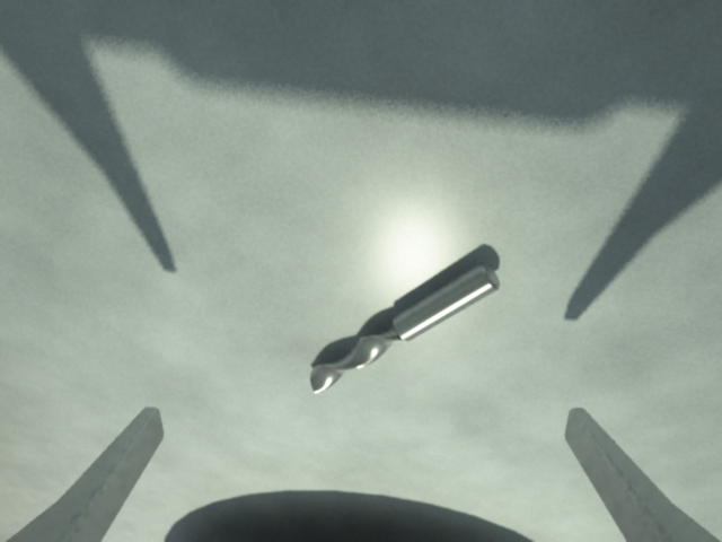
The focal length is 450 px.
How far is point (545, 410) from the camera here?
0.521ft

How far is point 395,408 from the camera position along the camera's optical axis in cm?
16.7

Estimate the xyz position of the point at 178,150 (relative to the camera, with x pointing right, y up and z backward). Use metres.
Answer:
(-0.046, 0.030, -0.113)

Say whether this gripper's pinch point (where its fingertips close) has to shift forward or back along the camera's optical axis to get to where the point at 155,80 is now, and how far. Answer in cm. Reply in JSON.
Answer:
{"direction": "back", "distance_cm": 1.8}

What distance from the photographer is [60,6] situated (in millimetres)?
95

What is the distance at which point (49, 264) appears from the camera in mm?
142

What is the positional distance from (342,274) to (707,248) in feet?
0.313

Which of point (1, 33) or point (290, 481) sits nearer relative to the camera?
point (1, 33)

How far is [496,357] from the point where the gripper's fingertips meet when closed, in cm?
5.2

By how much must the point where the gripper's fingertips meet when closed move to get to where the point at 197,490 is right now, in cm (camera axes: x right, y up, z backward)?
(-8.3, -7.0, -10.6)

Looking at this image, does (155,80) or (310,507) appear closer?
(155,80)

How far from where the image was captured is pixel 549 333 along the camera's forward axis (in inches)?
5.38

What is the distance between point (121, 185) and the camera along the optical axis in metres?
0.121

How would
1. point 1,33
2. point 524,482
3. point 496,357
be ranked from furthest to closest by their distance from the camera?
point 524,482 → point 496,357 → point 1,33

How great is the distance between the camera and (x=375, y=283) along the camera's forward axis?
13.2 centimetres

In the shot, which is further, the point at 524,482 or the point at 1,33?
the point at 524,482

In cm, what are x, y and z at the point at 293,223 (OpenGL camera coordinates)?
(-1.8, 1.3, -12.2)

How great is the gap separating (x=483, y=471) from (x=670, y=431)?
0.231 feet

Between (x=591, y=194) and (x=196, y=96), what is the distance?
0.097 metres

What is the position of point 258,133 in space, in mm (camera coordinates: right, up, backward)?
(-25, 33, -108)

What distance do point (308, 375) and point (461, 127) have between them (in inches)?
3.99

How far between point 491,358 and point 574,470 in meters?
0.075

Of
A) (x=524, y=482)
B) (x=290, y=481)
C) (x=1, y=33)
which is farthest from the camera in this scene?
(x=290, y=481)

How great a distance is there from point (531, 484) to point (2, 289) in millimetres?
215

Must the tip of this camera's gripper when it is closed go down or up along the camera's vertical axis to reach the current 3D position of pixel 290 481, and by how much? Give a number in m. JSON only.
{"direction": "down", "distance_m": 0.058}

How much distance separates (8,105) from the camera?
110 millimetres

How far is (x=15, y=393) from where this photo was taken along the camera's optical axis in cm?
19.0
